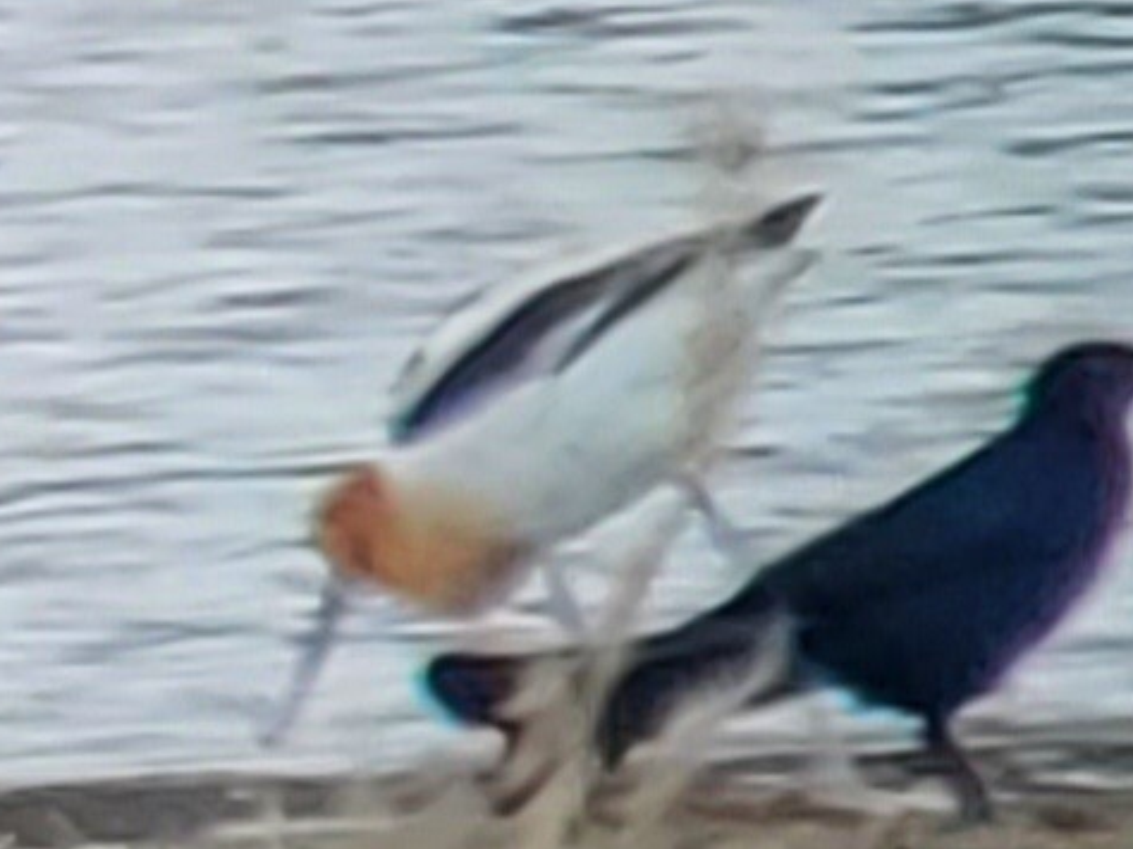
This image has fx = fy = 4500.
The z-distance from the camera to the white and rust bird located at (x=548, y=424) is 2.13 meters.
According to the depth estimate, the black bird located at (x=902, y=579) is 2.14 meters from the camera.
